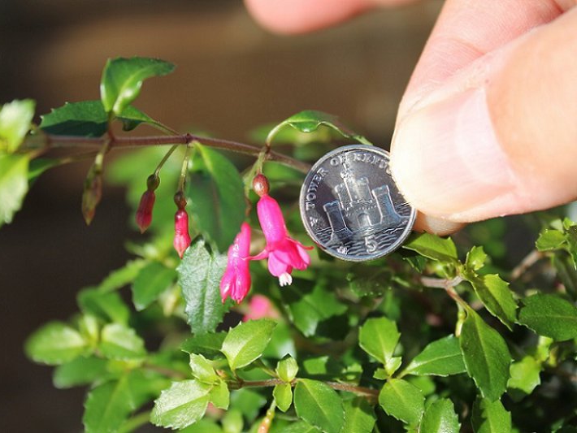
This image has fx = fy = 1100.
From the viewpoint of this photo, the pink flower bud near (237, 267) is 17.3 cm away.
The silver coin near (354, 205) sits 17.9 cm from the camera.
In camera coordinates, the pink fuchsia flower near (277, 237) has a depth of 17.3 cm.
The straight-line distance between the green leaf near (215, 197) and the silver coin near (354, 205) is 2.9 cm.
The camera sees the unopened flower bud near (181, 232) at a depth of 17.6 cm.
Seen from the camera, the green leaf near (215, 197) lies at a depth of 16.0 cm.
